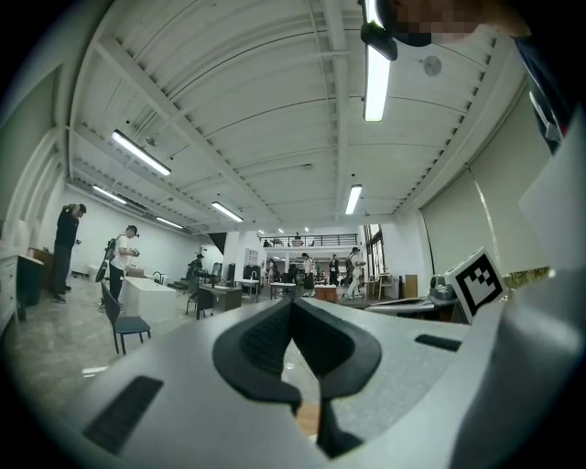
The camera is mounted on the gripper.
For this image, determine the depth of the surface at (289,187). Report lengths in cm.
The camera is 286.0 cm from the surface at (289,187).
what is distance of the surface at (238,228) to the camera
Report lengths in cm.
Estimated at 446.1 cm.
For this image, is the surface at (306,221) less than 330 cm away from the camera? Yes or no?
no
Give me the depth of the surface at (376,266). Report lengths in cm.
Roughly 452.0 cm from the viewpoint.
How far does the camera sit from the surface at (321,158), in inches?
The depth is 80.0 in.
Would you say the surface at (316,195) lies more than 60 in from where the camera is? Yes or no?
yes
